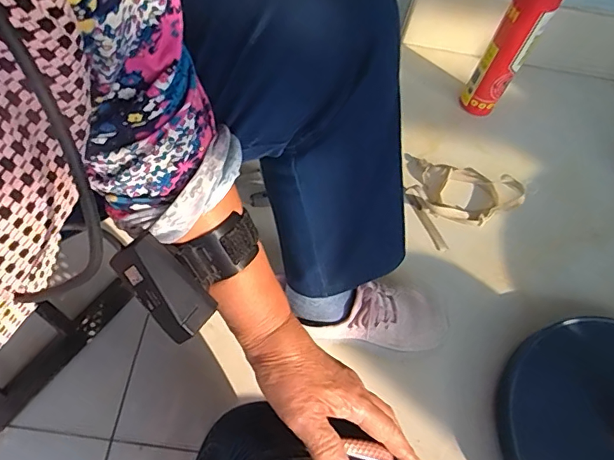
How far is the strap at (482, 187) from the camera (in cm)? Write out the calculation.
Endpoints: (404, 196), (525, 196)
True size: about 19.8 cm
Size in pixels = 525 - 404 = 121 px
Focal length: about 480 px
Depth = focal length * true size / size in pixels = 480 * 19.8 / 121 = 78.5 cm
